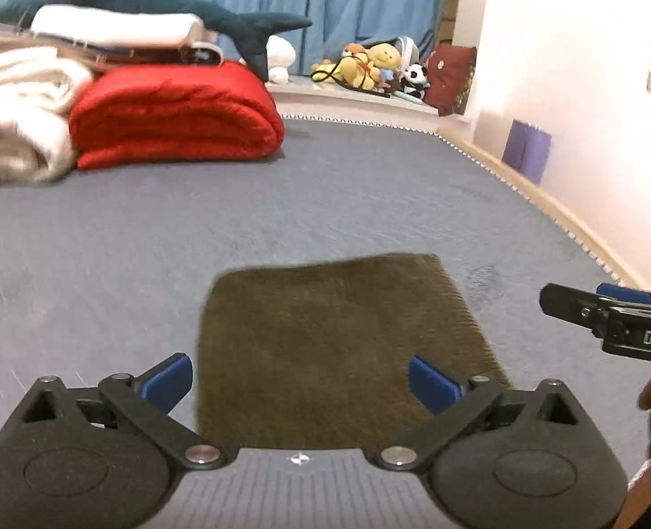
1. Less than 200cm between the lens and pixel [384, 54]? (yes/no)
Yes.
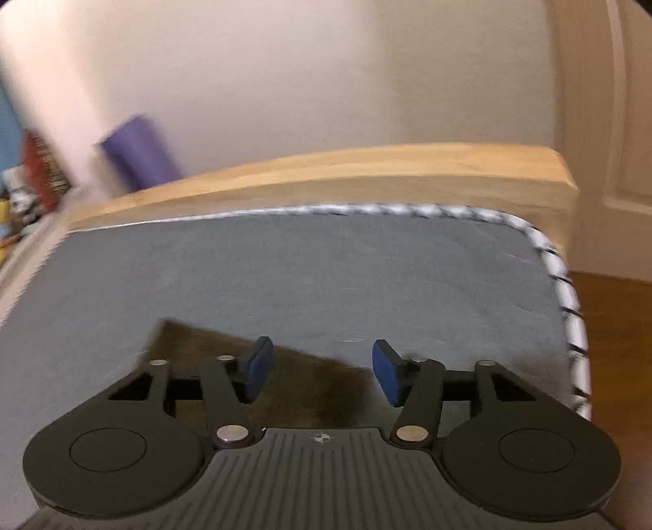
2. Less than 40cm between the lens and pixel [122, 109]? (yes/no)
No.
